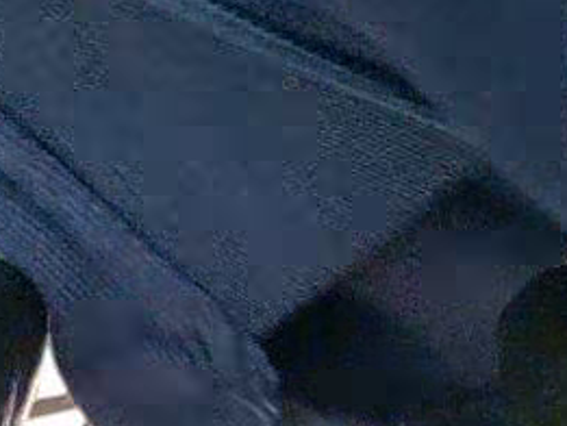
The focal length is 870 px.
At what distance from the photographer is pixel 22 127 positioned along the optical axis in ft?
0.274

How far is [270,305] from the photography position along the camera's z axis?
96 millimetres

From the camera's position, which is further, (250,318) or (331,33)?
(250,318)

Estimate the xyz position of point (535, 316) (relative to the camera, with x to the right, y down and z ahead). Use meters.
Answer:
(0.025, 0.010, 0.089)

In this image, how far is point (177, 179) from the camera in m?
0.088

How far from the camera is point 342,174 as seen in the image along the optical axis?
86mm

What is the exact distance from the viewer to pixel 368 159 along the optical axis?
8.4 cm

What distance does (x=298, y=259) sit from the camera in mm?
92

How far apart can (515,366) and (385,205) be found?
21 millimetres

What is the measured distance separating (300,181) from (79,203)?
0.90 inches

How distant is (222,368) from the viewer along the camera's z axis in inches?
3.98

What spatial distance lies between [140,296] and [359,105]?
1.32 inches

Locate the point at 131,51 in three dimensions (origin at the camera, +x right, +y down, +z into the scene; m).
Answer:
(-0.014, -0.015, 0.079)

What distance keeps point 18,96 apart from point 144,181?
0.59 inches

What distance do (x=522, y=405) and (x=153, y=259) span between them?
1.59 inches

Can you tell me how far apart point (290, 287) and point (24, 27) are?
0.038 m

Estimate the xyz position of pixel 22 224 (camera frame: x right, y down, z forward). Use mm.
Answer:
(-27, 1, 90)

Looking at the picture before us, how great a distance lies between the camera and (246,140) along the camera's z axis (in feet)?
0.278

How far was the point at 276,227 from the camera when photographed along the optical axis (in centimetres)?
9.0
